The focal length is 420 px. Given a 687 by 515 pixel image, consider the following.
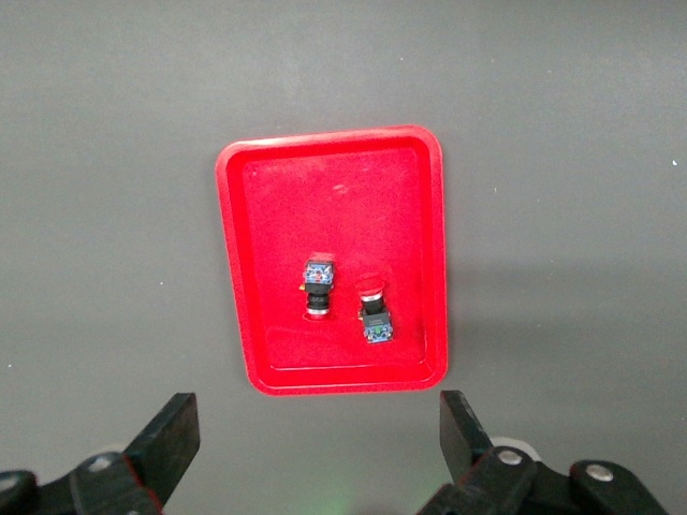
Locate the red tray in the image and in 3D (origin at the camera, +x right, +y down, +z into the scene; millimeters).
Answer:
(269, 215), at (-97, -60, 527)

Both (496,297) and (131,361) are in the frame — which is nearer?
(496,297)

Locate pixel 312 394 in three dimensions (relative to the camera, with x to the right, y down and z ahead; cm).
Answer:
(-4.8, 18.7, 58.8)

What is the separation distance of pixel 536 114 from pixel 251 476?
0.636m

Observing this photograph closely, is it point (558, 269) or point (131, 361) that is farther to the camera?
point (131, 361)

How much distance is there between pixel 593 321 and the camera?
0.537 meters

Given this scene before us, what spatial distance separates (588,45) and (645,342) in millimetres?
377

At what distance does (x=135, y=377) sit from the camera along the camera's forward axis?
59.8cm

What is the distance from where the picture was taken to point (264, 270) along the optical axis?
0.546m

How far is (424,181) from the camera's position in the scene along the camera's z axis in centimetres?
49.7

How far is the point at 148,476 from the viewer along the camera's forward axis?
0.115 meters

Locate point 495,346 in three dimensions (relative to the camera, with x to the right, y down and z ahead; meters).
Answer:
(0.198, 0.112, 0.554)

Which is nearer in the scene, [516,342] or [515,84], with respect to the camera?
[515,84]

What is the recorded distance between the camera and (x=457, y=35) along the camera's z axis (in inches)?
18.27

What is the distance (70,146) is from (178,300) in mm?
237

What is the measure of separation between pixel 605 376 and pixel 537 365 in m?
0.093

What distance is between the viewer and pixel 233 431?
2.005ft

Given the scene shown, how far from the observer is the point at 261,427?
1.991 ft
